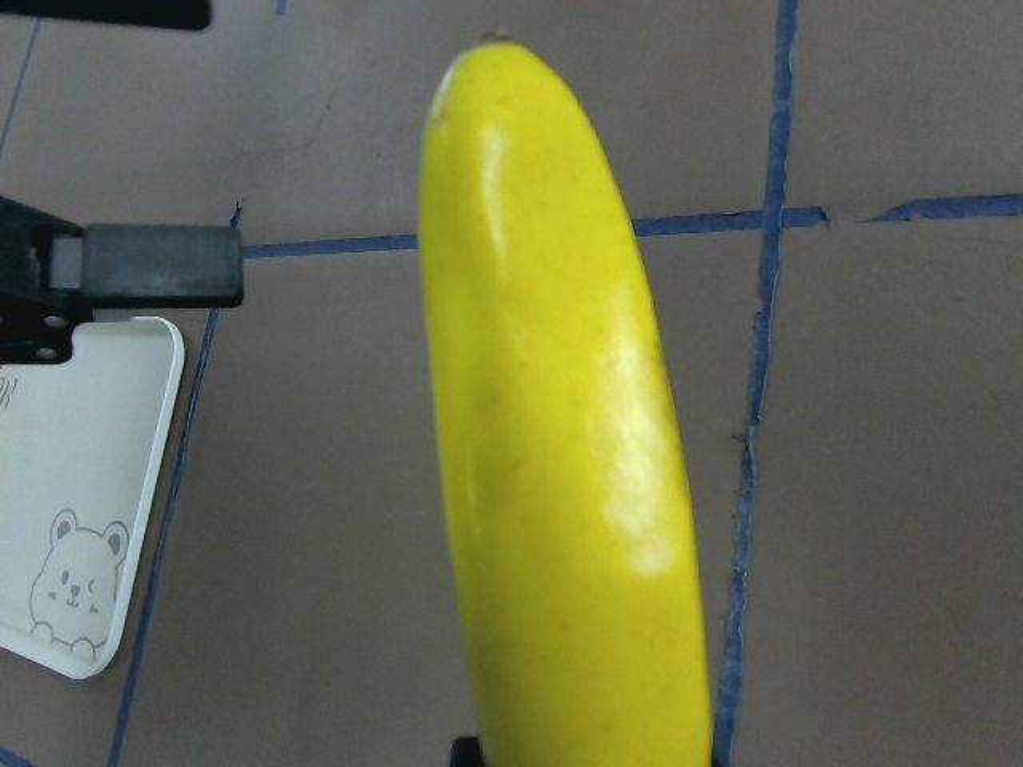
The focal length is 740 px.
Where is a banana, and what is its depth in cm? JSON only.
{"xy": [566, 491], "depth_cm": 10.8}
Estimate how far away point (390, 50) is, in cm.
52.6
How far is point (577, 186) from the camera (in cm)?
12.2
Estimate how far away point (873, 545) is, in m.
0.316
